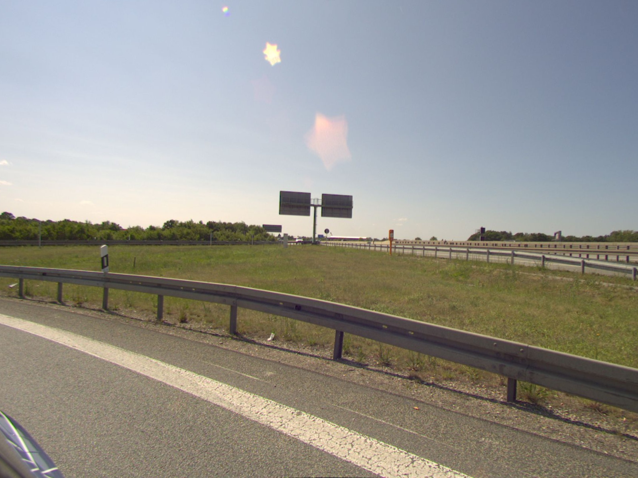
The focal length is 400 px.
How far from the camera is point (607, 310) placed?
7382 millimetres

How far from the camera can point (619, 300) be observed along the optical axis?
30.2 feet

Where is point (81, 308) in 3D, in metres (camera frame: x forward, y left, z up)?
(8.43, 4.91, -1.39)

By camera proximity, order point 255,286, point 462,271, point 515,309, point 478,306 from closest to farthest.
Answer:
point 515,309 < point 478,306 < point 255,286 < point 462,271

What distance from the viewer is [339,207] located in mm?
74382

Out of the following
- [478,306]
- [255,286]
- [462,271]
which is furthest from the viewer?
[462,271]

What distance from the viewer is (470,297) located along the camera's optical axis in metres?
9.20

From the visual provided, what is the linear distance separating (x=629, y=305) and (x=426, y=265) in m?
12.1

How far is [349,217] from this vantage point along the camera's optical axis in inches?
2981

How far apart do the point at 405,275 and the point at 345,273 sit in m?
2.41

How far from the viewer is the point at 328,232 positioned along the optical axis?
60.8 metres

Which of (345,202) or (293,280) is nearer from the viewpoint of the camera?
(293,280)

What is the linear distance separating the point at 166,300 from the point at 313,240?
2500 inches

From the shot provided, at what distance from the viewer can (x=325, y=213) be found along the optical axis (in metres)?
74.8

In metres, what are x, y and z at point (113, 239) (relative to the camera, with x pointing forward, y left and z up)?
(55.68, 28.22, -0.11)

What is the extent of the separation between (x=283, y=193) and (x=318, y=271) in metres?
57.7

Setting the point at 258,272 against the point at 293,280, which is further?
the point at 258,272

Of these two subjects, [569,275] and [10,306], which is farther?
[569,275]

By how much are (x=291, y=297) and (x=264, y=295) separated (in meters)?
0.83

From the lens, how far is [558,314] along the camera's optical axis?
23.3ft

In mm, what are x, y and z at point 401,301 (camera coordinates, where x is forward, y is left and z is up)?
(8836, -1857, -1353)

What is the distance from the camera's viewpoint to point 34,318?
749 cm

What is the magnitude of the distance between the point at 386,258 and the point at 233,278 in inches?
563
